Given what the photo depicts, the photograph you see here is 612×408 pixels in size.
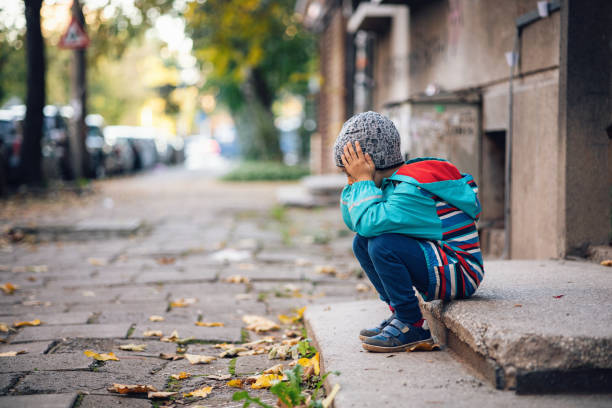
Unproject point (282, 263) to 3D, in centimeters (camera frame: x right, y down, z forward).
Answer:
(-23, 59, 632)

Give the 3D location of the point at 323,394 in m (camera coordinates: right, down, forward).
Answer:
(0.07, 0.80, 2.69)

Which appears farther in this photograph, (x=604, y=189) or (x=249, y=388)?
(x=604, y=189)

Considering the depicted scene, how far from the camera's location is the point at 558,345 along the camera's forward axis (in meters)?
2.31

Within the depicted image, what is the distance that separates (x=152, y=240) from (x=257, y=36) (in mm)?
9432

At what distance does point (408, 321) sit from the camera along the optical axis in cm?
287

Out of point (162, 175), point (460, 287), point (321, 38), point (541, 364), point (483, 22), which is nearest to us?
point (541, 364)

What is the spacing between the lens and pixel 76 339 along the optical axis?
371cm

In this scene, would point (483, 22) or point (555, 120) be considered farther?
point (483, 22)

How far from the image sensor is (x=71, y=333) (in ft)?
12.6

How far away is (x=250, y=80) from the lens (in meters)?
22.0

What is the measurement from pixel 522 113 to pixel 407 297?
2.64 m

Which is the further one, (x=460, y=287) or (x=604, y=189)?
(x=604, y=189)

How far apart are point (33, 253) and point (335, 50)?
10197mm

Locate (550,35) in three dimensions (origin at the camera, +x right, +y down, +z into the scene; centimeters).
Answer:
(167, -115, 438)

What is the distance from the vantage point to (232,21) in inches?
584

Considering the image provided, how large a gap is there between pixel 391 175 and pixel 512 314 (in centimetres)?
78

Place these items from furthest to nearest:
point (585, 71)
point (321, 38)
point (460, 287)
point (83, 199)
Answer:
1. point (321, 38)
2. point (83, 199)
3. point (585, 71)
4. point (460, 287)

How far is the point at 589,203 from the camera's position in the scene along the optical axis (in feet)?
13.6

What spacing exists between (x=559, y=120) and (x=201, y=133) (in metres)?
70.4

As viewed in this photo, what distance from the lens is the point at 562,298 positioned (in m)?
2.92

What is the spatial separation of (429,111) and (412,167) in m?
2.96

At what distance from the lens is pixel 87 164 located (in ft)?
58.1
